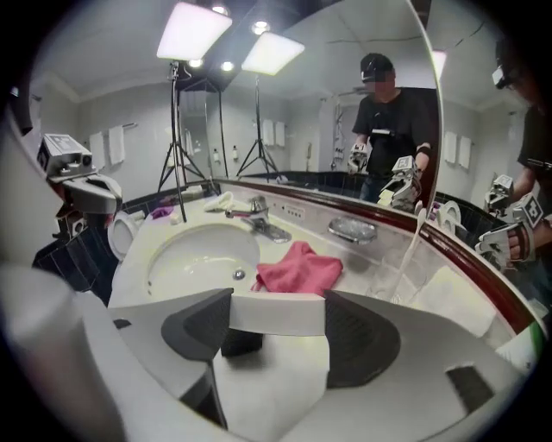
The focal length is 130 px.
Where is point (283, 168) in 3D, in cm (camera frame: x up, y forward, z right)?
(93.1, 209.9, 9.2)

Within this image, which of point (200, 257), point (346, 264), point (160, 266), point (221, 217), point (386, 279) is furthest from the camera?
point (221, 217)

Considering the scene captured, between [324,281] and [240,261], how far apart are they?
15.64 inches

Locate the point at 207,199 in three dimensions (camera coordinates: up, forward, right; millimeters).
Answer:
(188, 936, -551)

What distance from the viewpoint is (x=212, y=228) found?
53.4 centimetres

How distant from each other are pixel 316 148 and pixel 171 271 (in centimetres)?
208.7

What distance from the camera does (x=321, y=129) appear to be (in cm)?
158.7

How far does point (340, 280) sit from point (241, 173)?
1777mm

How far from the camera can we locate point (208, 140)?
4.200 feet

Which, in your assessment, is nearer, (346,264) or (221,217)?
(346,264)

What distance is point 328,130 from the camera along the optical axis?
1.677 metres

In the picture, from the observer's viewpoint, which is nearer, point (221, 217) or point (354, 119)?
point (221, 217)

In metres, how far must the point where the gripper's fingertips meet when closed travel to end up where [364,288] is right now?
0.228

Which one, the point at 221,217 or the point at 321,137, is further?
the point at 321,137

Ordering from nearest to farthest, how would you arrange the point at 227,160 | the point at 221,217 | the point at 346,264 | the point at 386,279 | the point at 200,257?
the point at 386,279, the point at 346,264, the point at 200,257, the point at 221,217, the point at 227,160

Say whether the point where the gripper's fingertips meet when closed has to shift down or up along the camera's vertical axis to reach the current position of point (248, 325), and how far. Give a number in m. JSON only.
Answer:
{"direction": "down", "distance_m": 0.021}

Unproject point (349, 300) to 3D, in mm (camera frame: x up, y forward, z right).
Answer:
(-43, 61, 40)

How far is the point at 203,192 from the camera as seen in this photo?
115.7cm

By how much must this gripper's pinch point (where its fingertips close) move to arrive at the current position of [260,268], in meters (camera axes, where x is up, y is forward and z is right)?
(-0.037, 0.149, -0.029)

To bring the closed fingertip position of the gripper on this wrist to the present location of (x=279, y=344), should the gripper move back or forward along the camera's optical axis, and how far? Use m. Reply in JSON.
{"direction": "forward", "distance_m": 0.039}

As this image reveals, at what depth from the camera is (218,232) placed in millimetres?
534

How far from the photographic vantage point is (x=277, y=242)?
390 mm

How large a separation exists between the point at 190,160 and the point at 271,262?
885mm

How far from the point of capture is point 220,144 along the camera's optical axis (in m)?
1.386

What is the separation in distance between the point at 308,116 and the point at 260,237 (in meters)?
2.097

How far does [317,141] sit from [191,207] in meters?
1.828

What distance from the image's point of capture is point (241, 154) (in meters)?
1.585
